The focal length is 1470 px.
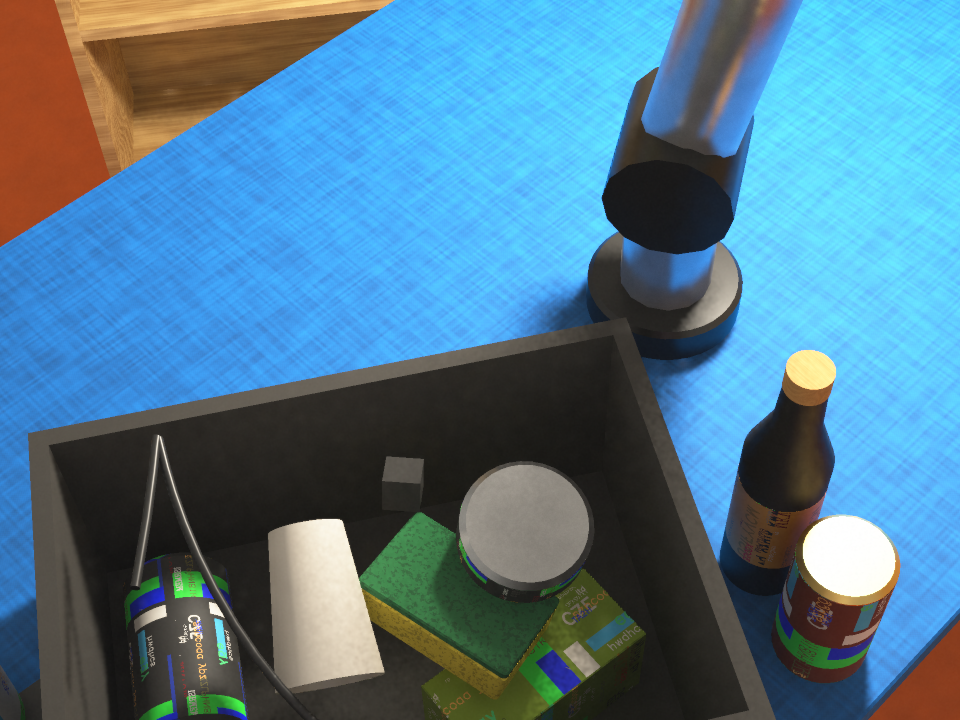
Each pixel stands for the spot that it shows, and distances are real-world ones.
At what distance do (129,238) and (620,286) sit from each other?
430mm

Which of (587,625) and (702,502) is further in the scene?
(702,502)

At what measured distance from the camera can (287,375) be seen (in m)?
1.184

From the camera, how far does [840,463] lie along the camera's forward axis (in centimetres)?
112.2

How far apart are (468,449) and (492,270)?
239 mm

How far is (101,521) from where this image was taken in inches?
40.20

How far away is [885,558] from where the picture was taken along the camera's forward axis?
3.063ft

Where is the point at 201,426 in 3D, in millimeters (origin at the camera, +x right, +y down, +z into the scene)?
(-182, 43, 962)

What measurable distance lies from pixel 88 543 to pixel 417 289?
36.0 centimetres

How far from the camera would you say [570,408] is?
104.3 cm

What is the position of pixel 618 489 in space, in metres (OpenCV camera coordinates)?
(0.101, 0.094, 1.069)

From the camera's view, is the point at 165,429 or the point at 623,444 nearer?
the point at 165,429

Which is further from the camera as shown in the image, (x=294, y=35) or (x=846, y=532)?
(x=294, y=35)

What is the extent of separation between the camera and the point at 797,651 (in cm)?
99.0

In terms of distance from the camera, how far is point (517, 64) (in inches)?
55.20

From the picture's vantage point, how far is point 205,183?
4.316 feet

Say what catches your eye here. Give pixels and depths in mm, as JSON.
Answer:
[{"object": "bottle", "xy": [780, 479], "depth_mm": 941}, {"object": "can", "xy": [834, 597], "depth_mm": 920}]

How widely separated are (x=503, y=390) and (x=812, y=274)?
361 millimetres
